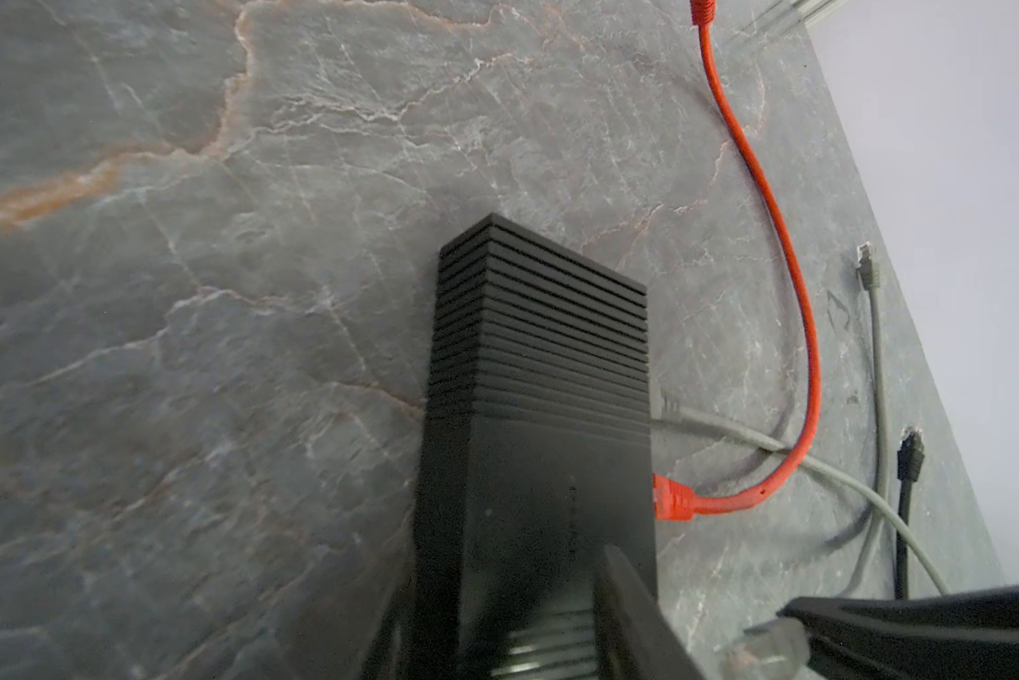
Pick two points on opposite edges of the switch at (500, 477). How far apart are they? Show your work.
True span: about 6.7 cm
Edges: (418, 466), (650, 498)
Span in the image = sqrt((650 - 418)^2 + (498 - 466)^2) = 234 px
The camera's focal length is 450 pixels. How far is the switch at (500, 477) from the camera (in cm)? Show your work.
Depth = focal length * true span / span in the image = 450 * 6.7 / 234 = 12.9 cm
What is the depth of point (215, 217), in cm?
10.5
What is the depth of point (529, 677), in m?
0.10
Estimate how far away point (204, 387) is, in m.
0.10
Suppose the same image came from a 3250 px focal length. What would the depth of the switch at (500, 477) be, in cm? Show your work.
Depth = focal length * true span / span in the image = 3250 * 6.7 / 234 = 93.1 cm
